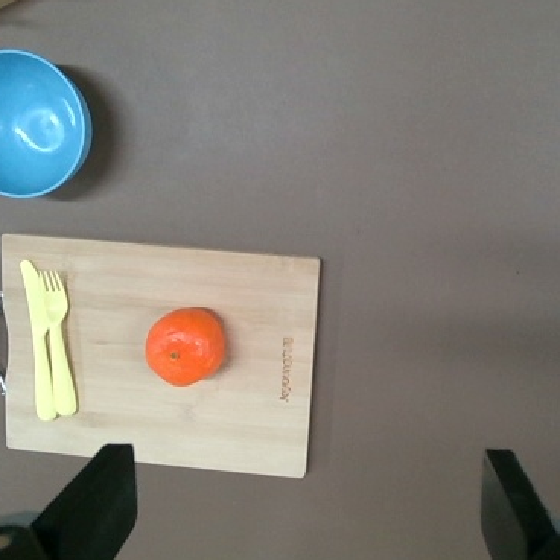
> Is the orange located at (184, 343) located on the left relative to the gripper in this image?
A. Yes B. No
A.
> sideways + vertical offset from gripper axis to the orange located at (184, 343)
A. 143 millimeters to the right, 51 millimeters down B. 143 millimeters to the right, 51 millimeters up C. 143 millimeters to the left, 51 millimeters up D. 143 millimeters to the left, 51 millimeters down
D.
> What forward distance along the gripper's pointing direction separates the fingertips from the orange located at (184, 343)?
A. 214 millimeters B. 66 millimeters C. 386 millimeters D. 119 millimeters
C.
